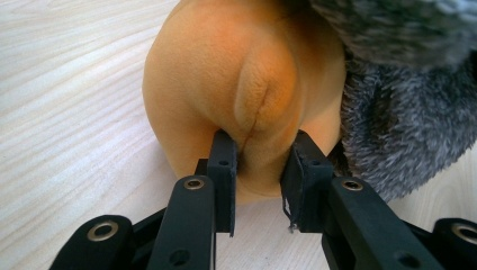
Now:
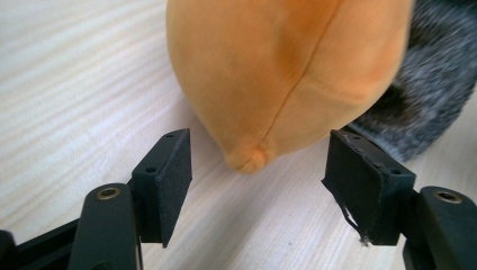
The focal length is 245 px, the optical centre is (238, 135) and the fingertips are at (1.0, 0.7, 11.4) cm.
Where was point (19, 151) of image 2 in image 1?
[28, 171]
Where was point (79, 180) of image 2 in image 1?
[80, 198]
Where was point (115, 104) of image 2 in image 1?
[114, 128]
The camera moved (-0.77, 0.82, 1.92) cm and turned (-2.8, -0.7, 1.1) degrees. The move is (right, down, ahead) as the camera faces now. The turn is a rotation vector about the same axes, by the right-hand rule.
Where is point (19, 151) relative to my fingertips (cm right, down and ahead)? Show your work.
In image 1: (28, 171)
Lens distortion: small
With the camera's turn undone = (28, 171) rotated by (2.8, 0.7, -1.1) degrees = (35, 162)
Parallax in x = 35 - 19 = 16 px
Pixels from centre = 35 - 238 = -203 px
Depth = (focal length * move right - pixels from centre * move ahead) / parallax = (245 * (-0.77) - (-203) * 1.92) / 16 = (-188.65 - (-389.76)) / 16 = 201.11 / 16 = 12.6 cm
Right of the camera = (x - centre x) * depth / focal length = (19 - 238) * 12.6 / 245 = -11.3 cm
Down from the camera = (y - centre y) * depth / focal length = (151 - 135) * 12.6 / 245 = 0.8 cm
Offset = (right, down, depth) - fingertips = (-11.3, 0.8, 12.6) - (1.0, 0.7, 11.4) = (-12.3, 0.1, 1.2) cm
Would closing now pinch that exact spot? no
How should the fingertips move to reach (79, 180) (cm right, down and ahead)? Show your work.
In image 1: (80, 198)
Lens distortion: small
With the camera's turn undone = (80, 198) rotated by (2.8, 0.7, -1.1) degrees = (87, 188)
Parallax in x = 87 - 79 = 8 px, too small to triangulate
Depth: about 12.2 cm
Right of the camera = (x - centre x) * depth / focal length = (79 - 238) * 12.2 / 245 = -7.9 cm
Down from the camera = (y - centre y) * depth / focal length = (180 - 135) * 12.2 / 245 = 2.2 cm
Offset = (right, down, depth) - fingertips = (-7.9, 2.2, 12.2) - (1.0, 0.7, 11.4) = (-8.9, 1.5, 0.8) cm
Would closing now pinch that exact spot? no
